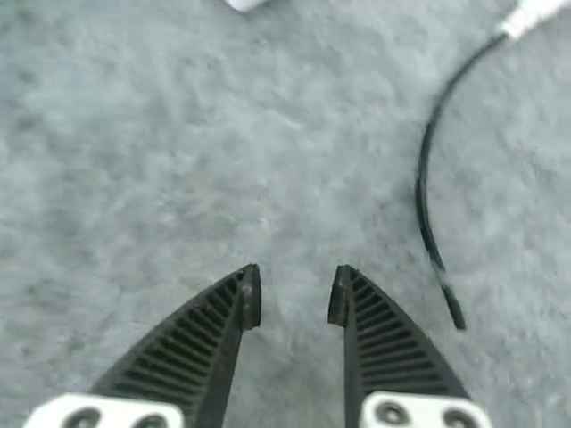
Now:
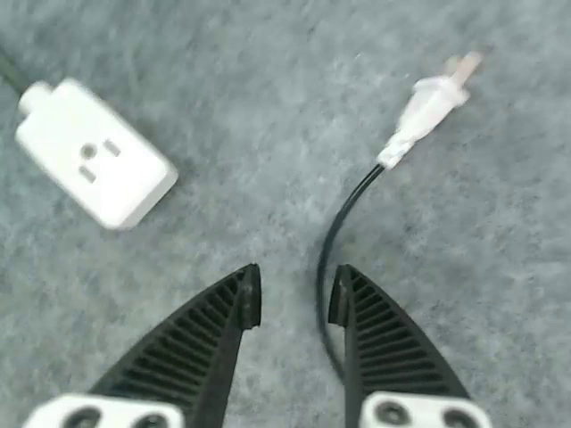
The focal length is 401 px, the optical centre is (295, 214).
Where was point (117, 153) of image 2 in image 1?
out of view
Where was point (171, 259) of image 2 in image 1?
[274, 73]
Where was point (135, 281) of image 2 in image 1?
[227, 84]
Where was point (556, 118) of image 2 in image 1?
out of view
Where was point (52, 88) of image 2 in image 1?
out of view
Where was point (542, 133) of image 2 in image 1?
out of view
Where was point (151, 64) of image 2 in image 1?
out of view
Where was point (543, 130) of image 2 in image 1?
out of view
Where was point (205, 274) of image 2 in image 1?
[308, 103]
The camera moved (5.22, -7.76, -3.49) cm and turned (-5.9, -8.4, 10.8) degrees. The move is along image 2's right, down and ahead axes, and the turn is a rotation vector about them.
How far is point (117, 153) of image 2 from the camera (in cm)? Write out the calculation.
Same point in image 1: out of view, so can't triangulate
Depth by eye: about 13.9 cm
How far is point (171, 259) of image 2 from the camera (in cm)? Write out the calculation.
Same point in image 1: (274, 73)
Lens distortion: small
With the camera's turn undone = (274, 73) rotated by (5.9, 8.4, -10.8) degrees = (302, 26)
Shift in y = 26 - 259 = -233 px
Pixels from centre = 26 - 214 = -188 px
Depth = (focal length * move down - pixels from centre * move ahead) / shift = (401 * (-7.76) - (-188) * (-3.49)) / (-233) = (-3111.76 - 656.12) / (-233) = -3767.88 / (-233) = 16.2 cm
